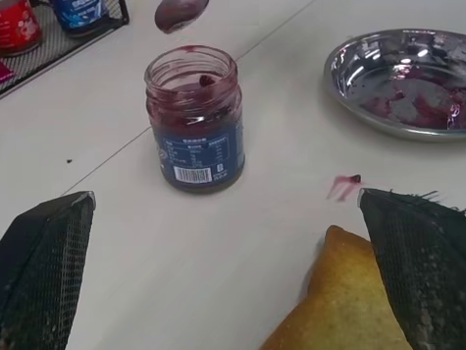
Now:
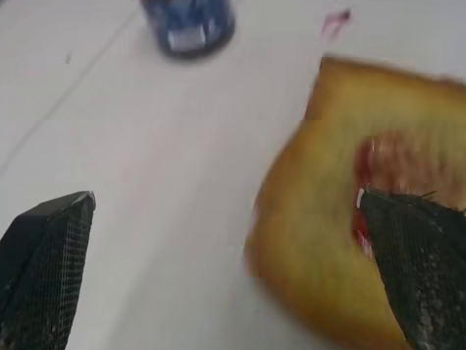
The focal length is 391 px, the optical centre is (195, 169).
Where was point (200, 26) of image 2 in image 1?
[208, 166]
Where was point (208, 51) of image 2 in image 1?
[212, 188]
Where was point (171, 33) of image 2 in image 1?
[177, 168]
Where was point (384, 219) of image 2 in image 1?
on the gripper
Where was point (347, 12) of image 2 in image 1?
[358, 176]
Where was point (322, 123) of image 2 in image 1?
[322, 309]
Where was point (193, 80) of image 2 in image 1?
[191, 216]
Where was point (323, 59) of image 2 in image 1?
[330, 228]
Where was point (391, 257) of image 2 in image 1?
on the gripper
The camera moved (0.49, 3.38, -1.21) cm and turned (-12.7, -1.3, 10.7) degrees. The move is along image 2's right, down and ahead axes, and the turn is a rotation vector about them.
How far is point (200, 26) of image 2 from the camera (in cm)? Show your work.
Match in image 1: (208, 166)
Lens distortion: small
Without the rotation = (208, 166) rotated by (12.7, 1.3, -10.7) degrees = (208, 75)
Shift in y = 75 - 26 = 49 px
Pixels from centre = 75 - 169 = -94 px
Depth = (focal length * move down - pixels from centre * move ahead) / shift = (391 * 3.38 - (-94) * (-1.21)) / 49 = (1321.58 - 113.74) / 49 = 1207.84 / 49 = 24.6 cm
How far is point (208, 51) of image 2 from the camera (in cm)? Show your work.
Match in image 1: (212, 188)
Lens distortion: small
Without the rotation = (212, 188) rotated by (12.7, 1.3, -10.7) degrees = (216, 97)
Shift in y = 97 - 51 = 46 px
Pixels from centre = 97 - 169 = -72 px
Depth = (focal length * move down - pixels from centre * move ahead) / shift = (391 * 3.38 - (-72) * (-1.21)) / 46 = (1321.58 - 87.12) / 46 = 1234.46 / 46 = 26.8 cm
